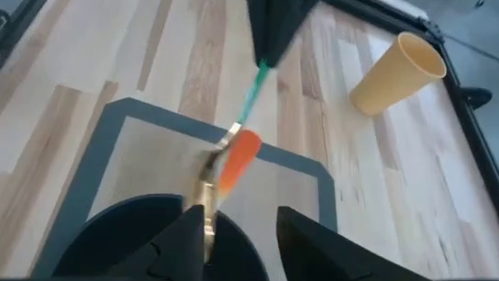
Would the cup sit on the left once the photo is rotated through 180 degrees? yes
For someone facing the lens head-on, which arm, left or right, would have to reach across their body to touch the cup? right
